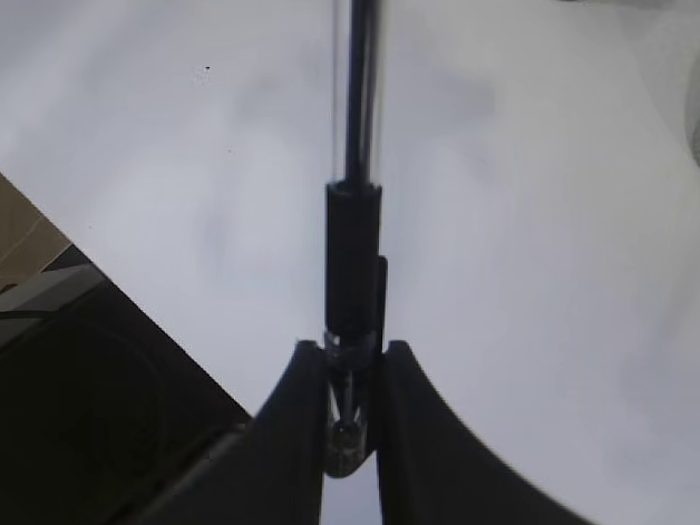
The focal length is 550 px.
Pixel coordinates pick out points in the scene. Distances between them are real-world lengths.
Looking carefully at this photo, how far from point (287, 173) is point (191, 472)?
1.515 ft

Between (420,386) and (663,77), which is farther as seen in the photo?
(663,77)

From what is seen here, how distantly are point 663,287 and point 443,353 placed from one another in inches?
6.22

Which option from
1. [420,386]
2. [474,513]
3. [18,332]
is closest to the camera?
[474,513]

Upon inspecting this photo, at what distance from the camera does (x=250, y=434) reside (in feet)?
0.273

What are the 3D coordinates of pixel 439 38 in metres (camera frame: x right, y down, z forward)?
(0.062, -0.154, 0.372)

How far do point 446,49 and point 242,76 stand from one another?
0.462 ft

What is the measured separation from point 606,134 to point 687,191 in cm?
6.8

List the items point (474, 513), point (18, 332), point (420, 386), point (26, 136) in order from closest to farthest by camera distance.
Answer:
point (474, 513) < point (420, 386) < point (26, 136) < point (18, 332)

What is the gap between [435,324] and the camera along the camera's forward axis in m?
0.373

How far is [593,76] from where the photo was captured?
1.230 feet

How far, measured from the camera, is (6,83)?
0.367 meters

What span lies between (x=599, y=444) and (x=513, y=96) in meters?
0.243

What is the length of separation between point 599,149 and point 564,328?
0.125 m

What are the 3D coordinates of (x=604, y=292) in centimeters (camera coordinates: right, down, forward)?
(17.4, 2.0, 37.5)

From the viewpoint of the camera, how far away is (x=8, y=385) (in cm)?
58.1

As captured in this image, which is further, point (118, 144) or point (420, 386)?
point (118, 144)

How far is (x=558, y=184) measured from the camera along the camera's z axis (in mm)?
374

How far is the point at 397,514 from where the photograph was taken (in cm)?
7.8

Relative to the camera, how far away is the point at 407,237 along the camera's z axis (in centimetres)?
37.2

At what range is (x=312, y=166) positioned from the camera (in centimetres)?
37.1

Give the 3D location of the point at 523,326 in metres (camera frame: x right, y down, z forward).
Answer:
(0.118, 0.043, 0.374)

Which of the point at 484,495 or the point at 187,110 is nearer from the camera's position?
the point at 484,495
